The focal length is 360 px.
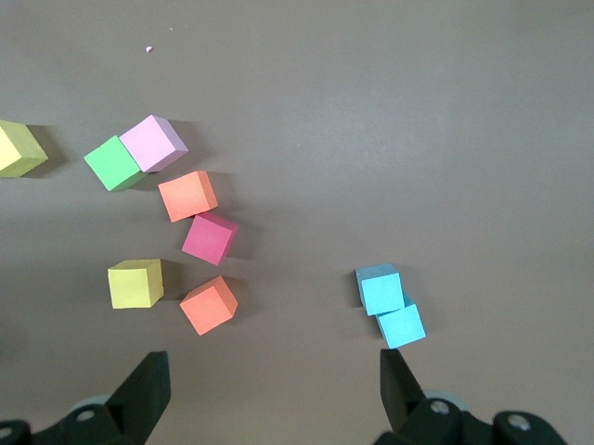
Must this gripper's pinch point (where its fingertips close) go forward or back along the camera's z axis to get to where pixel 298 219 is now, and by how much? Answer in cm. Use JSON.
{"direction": "forward", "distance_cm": 42.8}

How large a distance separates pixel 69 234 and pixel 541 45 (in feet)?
2.665

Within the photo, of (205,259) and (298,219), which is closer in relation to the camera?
(205,259)

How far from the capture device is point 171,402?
2.102 ft

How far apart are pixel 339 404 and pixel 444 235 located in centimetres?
35.3

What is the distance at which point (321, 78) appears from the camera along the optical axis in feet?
1.827

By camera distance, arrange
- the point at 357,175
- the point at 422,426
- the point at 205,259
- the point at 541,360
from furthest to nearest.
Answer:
the point at 541,360
the point at 357,175
the point at 205,259
the point at 422,426

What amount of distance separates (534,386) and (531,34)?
1.946ft

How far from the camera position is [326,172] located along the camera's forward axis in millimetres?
579

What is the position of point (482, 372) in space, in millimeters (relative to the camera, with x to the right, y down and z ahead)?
(325, 264, 633)

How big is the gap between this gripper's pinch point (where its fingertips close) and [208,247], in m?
0.394

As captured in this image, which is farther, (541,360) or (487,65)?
(541,360)

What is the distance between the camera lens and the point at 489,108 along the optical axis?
1.853 feet

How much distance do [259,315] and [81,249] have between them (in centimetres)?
31.8

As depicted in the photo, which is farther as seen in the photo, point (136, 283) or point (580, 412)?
point (580, 412)

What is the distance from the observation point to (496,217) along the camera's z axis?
0.591 metres

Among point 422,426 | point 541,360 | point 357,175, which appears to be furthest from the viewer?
point 541,360

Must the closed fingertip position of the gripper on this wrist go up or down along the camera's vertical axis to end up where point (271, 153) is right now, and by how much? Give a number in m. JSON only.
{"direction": "up", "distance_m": 0.173}

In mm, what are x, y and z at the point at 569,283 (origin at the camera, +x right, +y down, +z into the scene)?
(462, 101, 608)

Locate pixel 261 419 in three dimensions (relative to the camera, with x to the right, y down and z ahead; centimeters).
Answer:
(-6.9, 35.5, 64.6)

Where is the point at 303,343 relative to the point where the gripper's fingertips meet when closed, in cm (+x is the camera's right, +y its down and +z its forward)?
(1.9, 14.9, 46.1)

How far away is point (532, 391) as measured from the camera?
63.9 centimetres

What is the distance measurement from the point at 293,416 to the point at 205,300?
28.5 centimetres

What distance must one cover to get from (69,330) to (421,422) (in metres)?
0.686

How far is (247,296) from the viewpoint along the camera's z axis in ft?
2.009

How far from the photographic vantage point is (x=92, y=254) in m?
0.597

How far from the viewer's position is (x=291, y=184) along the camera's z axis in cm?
58.3
